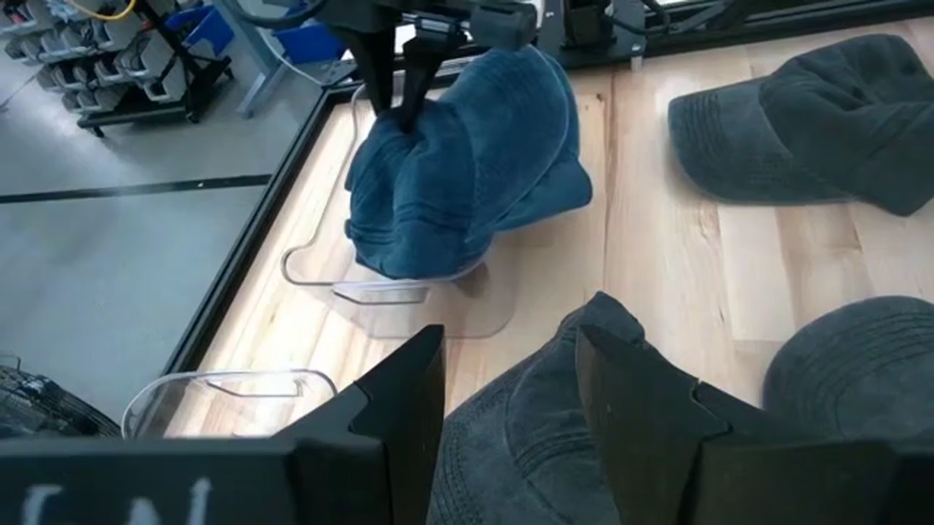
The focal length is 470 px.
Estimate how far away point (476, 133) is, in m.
0.337
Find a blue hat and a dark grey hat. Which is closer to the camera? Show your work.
Blue hat: pixel (458, 181), depth ≈ 32.5 cm
Dark grey hat: pixel (812, 133), depth ≈ 36.1 cm
Compare the depths: 32.5 < 36.1
Answer: blue hat
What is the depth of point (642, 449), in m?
0.074
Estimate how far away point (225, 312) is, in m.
0.501
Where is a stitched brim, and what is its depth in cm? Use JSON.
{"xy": [740, 166], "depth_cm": 38.8}
